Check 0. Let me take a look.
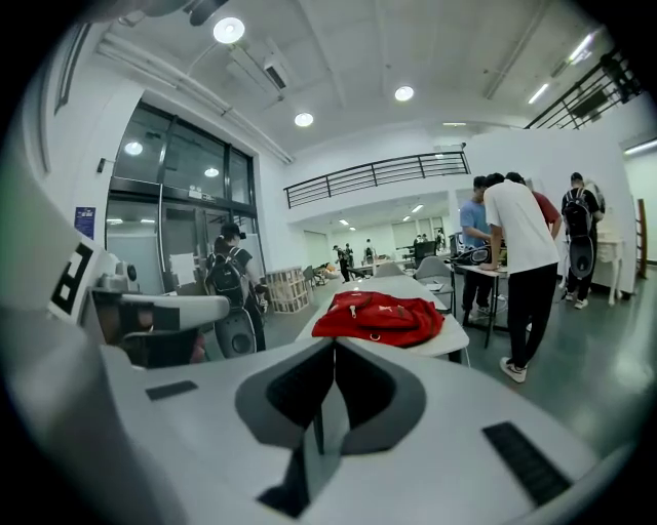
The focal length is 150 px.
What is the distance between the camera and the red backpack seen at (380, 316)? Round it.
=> It's roughly 0.5 metres from the lens.
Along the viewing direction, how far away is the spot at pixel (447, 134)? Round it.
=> 3.3 metres from the camera.
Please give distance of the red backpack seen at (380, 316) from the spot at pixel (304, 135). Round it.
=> approx 5.5 metres
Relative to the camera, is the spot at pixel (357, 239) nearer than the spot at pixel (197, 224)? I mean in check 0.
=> Nope.
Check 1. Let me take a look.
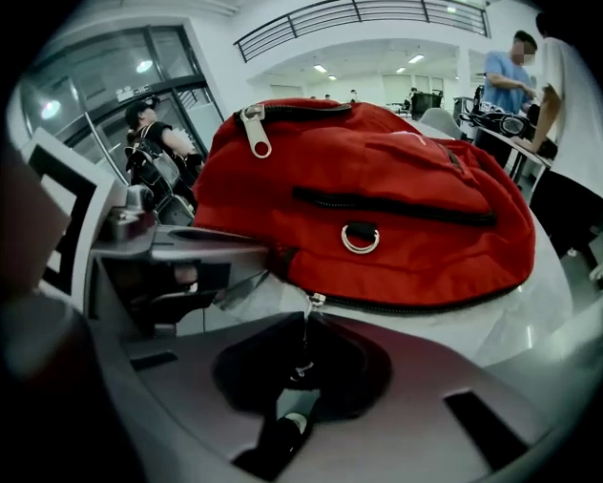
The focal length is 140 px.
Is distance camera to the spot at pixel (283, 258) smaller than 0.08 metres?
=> Nope.
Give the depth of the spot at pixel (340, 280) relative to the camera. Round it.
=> Somewhere near 0.1 metres.
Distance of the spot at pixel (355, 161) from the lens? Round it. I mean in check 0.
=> Its depth is about 4.2 metres.
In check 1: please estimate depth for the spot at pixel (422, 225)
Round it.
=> The depth is 0.1 metres.
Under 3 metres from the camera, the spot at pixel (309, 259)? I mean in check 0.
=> Nope.
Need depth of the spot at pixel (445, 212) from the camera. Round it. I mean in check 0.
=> About 4.4 metres from the camera.
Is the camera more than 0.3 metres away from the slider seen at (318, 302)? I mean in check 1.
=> Nope.
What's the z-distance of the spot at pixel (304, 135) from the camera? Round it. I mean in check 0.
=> About 4.0 metres.
